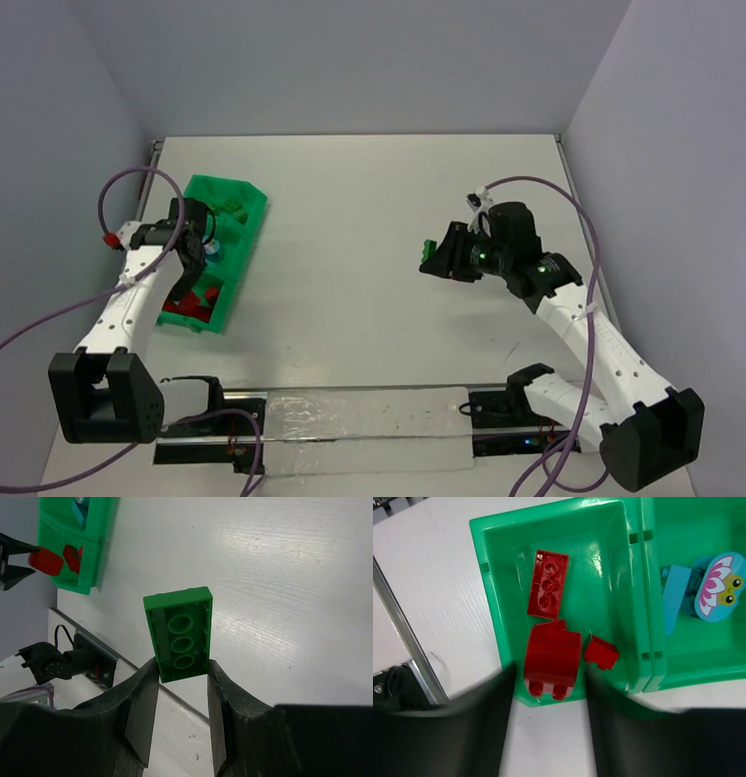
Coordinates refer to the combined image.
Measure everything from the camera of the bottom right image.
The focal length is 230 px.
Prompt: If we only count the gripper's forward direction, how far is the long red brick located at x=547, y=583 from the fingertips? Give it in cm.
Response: 10.1 cm.

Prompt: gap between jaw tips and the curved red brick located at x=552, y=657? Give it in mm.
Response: My estimate: 7 mm.

